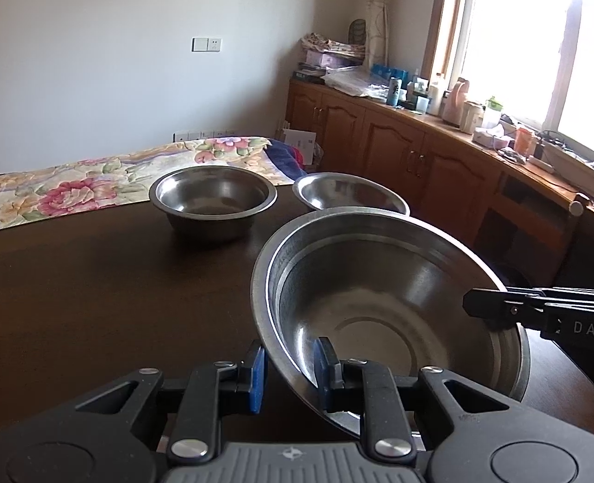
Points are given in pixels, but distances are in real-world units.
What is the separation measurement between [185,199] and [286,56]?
201.0 cm

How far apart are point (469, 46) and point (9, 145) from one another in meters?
2.600

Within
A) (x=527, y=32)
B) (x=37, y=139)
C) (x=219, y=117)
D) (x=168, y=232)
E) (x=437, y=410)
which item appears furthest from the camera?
(x=219, y=117)

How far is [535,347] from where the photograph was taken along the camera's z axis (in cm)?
26.7

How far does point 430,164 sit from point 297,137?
0.946 m

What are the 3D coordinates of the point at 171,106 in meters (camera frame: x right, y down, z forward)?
(-0.732, -0.808, 1.847)

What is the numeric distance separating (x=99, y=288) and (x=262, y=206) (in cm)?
16.4

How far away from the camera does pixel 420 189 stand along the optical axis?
141.2cm

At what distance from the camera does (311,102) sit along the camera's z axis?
1.977 meters

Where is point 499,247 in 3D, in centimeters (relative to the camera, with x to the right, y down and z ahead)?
(87.1, 0.9, 130.8)

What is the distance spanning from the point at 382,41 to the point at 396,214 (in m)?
1.997

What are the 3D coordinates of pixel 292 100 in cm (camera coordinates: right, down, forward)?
(-2.6, -92.5, 214.4)

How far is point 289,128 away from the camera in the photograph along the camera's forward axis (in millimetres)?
2214

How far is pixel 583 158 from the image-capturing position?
1081 millimetres

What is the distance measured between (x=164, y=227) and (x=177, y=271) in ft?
0.253

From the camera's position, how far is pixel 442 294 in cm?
22.2

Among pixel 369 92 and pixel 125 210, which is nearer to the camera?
pixel 125 210

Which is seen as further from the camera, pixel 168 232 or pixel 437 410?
pixel 168 232

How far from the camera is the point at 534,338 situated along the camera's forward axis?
0.911 feet

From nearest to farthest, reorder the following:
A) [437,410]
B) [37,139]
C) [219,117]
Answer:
[437,410] < [37,139] < [219,117]

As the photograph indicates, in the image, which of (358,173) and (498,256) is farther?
(358,173)

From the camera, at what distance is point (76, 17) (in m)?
1.266

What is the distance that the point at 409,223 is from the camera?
9.26 inches
